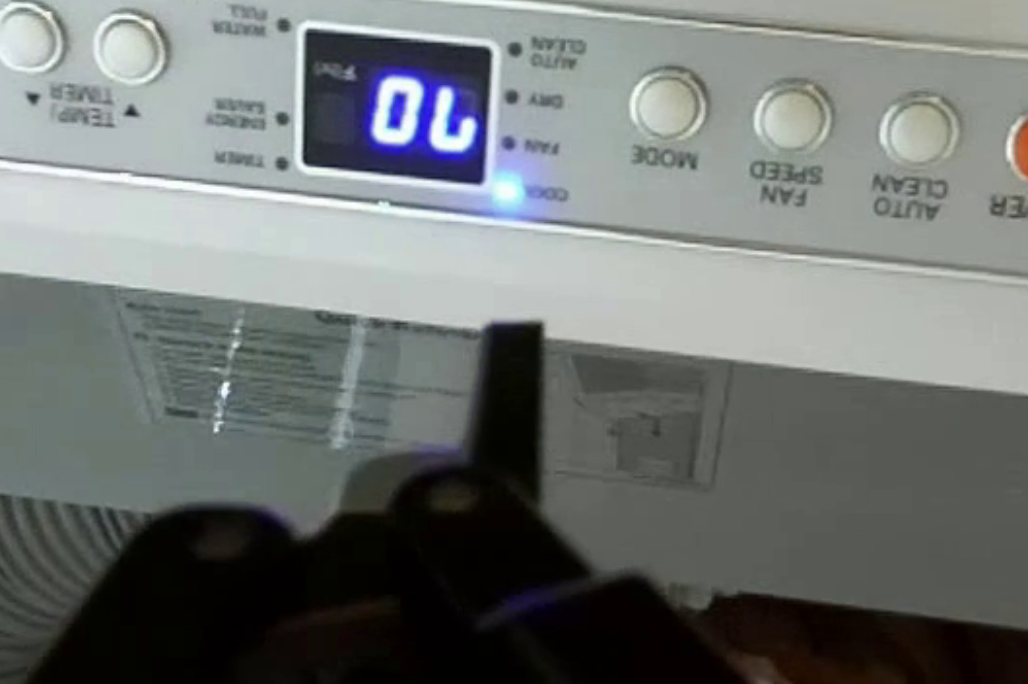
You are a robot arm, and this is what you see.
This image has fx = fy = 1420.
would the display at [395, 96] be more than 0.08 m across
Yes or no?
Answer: no
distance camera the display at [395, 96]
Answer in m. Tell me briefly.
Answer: 0.30 m or so.
